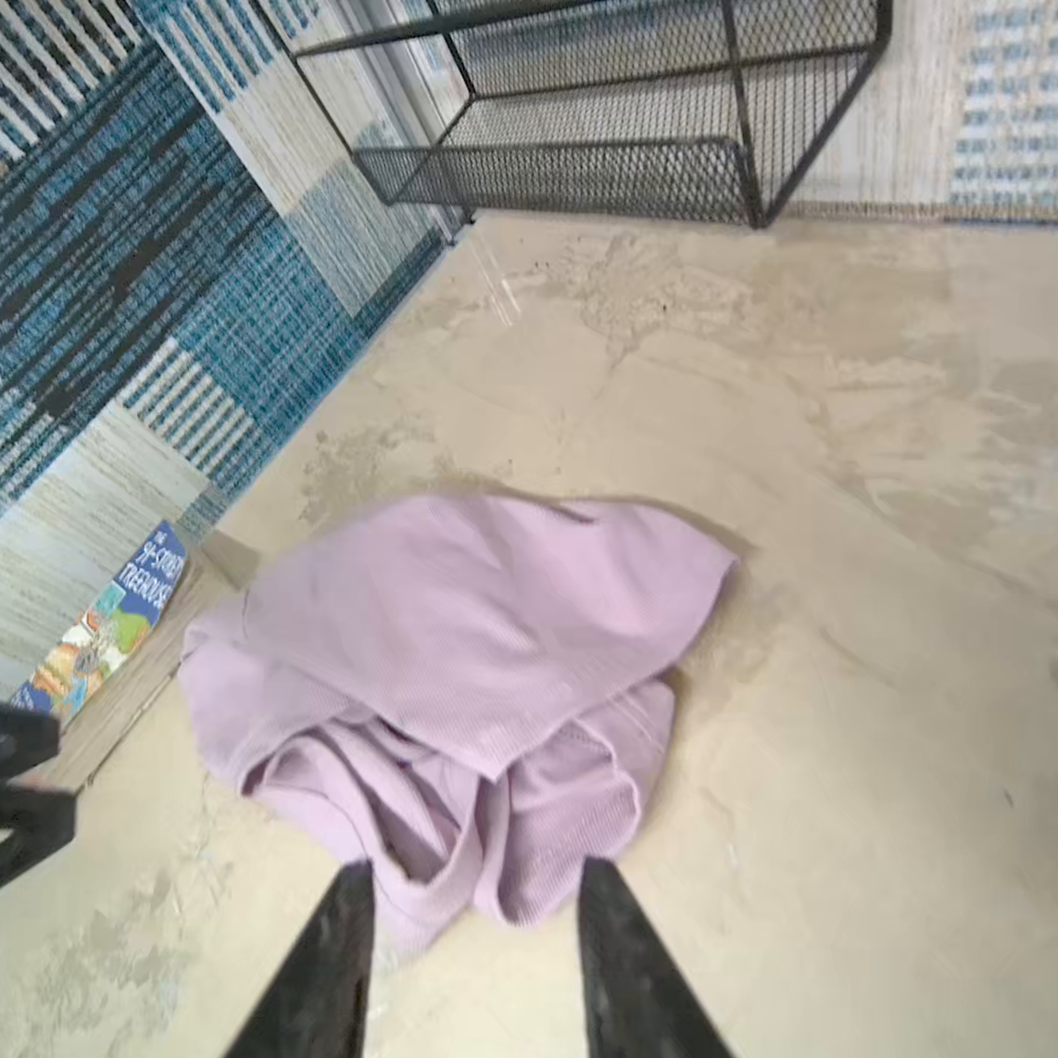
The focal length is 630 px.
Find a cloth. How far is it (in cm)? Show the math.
Position in the image: (426, 692)
Opposite edges: (315, 836), (620, 503)
Size in the image = sqrt((620 - 315)^2 + (836 - 503)^2) = 452 px
Physical size ≈ 23.1 cm
Distance = focal length * physical size / size in the image = 630 * 23.1 / 452 = 32.2 cm
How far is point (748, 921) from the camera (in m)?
0.230
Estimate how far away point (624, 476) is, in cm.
36.1
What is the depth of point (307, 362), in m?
0.630
